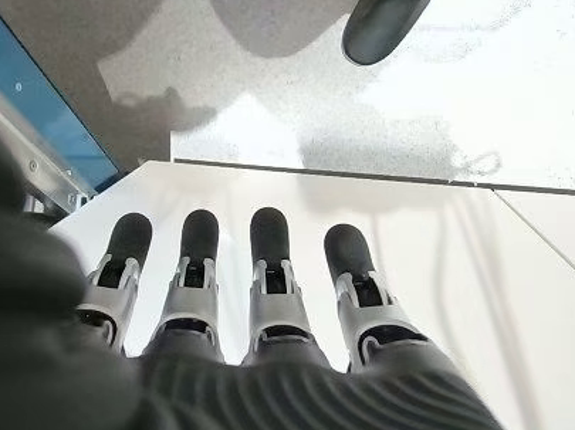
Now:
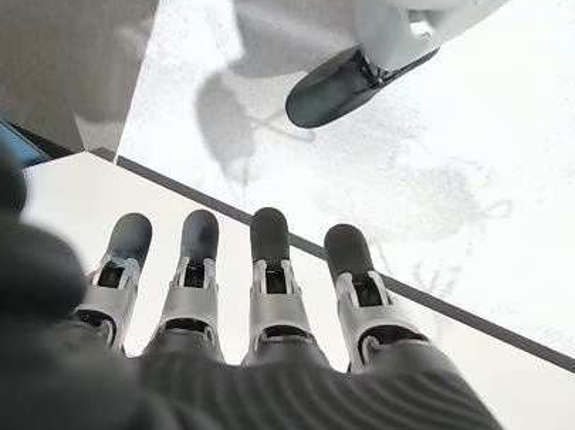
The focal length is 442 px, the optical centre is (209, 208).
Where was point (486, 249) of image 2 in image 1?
out of view
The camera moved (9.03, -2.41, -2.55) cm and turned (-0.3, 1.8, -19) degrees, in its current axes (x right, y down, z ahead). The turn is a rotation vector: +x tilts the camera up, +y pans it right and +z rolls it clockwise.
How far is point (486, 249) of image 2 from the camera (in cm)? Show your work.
Same point in image 1: out of view, so can't triangulate
Depth by eye ≈ 54.0 cm
